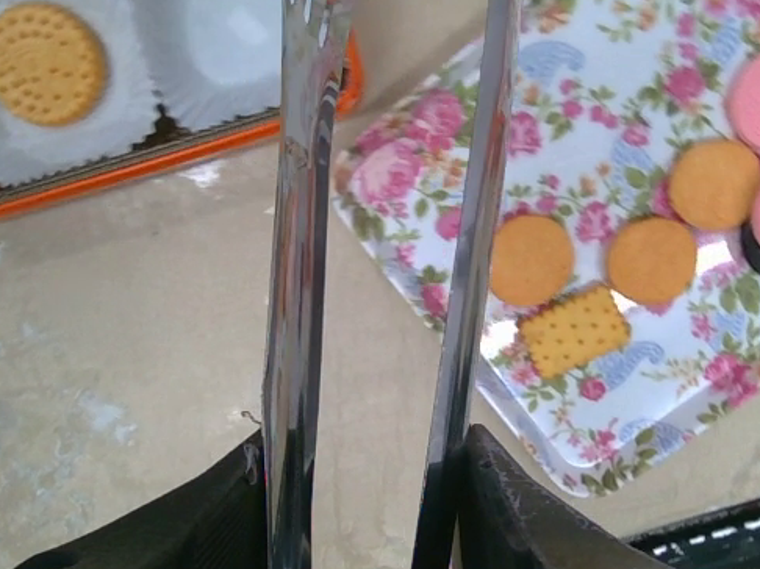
(1) Which direction should a lid resting on the empty paper cup near (211, 21) be shifted in the image to cover the tan cookie near (41, 61) instead, left or right?
Solution: left
(2) Suppose this picture is shown in a mirrored, selfie-style preview. Does the tan cookie near (41, 61) appear on the right or left side of the empty paper cup near (211, 21)?
Solution: right
